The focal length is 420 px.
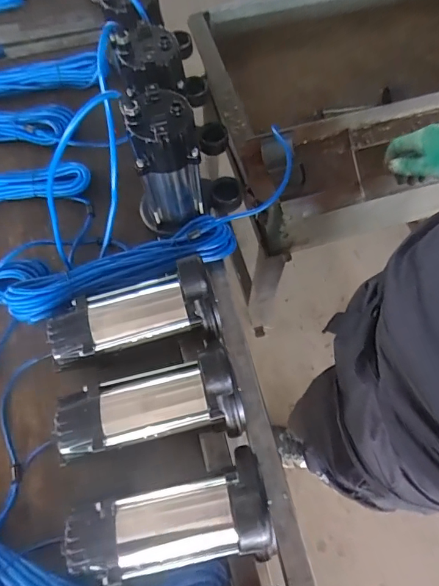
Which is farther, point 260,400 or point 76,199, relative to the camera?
point 76,199

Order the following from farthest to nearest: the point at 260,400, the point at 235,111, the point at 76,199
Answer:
the point at 235,111, the point at 76,199, the point at 260,400

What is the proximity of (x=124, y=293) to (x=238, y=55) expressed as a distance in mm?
730

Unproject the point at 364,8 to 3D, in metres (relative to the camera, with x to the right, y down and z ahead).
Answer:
(0.359, -0.709, 1.021)

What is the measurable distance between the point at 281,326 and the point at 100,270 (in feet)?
3.003

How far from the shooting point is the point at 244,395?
605mm

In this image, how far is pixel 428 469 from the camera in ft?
1.252

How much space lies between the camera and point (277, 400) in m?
1.358

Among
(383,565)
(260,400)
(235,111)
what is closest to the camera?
(260,400)

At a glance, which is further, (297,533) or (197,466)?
(197,466)

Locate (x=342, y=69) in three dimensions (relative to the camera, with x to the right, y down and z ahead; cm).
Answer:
(31.5, -57.1, 105.4)

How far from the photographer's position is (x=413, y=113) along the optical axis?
0.789 m

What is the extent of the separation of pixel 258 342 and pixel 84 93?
896 millimetres

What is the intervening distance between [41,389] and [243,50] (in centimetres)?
88.7

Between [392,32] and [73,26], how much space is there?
0.772 metres

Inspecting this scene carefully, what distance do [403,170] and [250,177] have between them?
0.871 ft

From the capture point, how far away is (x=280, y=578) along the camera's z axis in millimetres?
512

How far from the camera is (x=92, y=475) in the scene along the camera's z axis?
0.599 metres

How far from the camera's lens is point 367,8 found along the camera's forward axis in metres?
1.021

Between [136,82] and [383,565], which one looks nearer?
[136,82]

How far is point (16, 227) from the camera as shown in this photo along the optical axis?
2.449ft

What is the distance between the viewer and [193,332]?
0.610m

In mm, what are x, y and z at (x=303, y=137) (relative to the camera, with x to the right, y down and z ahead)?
(156, -291, 776)
